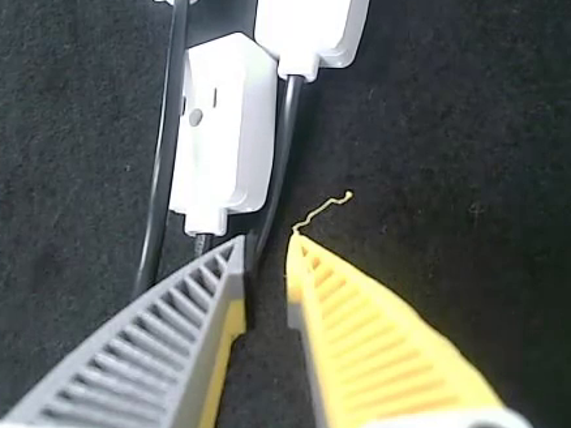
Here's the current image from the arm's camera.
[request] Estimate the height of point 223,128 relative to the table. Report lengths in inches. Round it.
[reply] 1 inch
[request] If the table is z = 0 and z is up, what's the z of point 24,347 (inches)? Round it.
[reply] 0 inches
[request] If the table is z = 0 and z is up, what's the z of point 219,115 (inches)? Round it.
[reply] 1 inch
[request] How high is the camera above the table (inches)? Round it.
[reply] 6 inches
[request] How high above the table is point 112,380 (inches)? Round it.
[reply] 3 inches
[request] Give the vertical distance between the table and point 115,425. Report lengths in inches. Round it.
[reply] 3 inches
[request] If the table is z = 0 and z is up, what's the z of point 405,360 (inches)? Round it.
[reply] 2 inches
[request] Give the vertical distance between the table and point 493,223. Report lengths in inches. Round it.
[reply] 0 inches
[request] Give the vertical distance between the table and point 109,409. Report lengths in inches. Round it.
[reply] 3 inches
